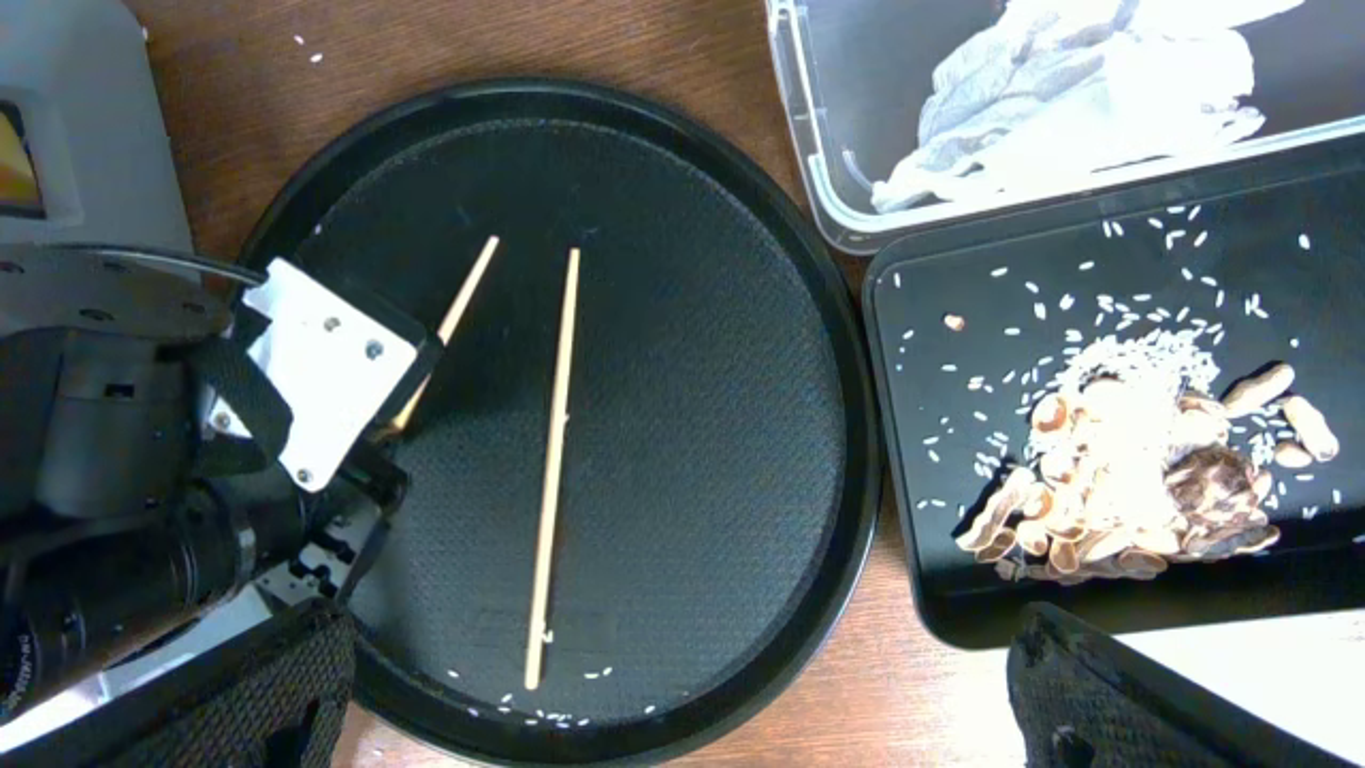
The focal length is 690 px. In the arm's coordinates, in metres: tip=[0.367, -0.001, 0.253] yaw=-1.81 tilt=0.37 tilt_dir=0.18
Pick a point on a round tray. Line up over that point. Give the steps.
Round tray: at (721, 444)
Spot straight below the gripper: (760, 404)
Error right in the picture ≈ -0.019 m
Error up in the picture ≈ -0.021 m
Picture right, in the arm's axes = (cos(yaw), sin(yaw)) = (cos(-1.81), sin(-1.81)) = (-0.237, -0.972)
Picture up, in the arm's axes = (-sin(yaw), cos(yaw)) = (0.972, -0.237)
Move = error right · picture right + error up · picture up = -0.019 · (-0.237, -0.972) + (-0.021) · (0.972, -0.237) = (-0.016, 0.023) m
New position = tip + move = (0.367, -0.001) + (-0.016, 0.023) = (0.351, 0.022) m
Distance to move = √((-0.016)² + 0.023²) = 0.028 m
Lined up before moving (within 0.02 m)? 0.028 ≥ 0.02, so no
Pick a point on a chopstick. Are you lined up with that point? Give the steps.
Chopstick: at (570, 280)
Spot straight below the gripper: (760, 404)
Error right in the picture ≈ -0.097 m
Error up in the picture ≈ 0.062 m
Picture right, in the arm's axes = (cos(yaw), sin(yaw)) = (cos(-1.81), sin(-1.81)) = (-0.237, -0.972)
Picture up, in the arm's axes = (-sin(yaw), cos(yaw)) = (0.972, -0.237)
Move = error right · picture right + error up · picture up = -0.097 · (-0.237, -0.972) + 0.062 · (0.972, -0.237) = (0.083, 0.080) m
New position = tip + move = (0.367, -0.001) + (0.083, 0.080) = (0.450, 0.079) m
Distance to move = √(0.083² + 0.080²) = 0.115 m
Lined up (within 0.02 m)? 0.115 ≥ 0.02, so no
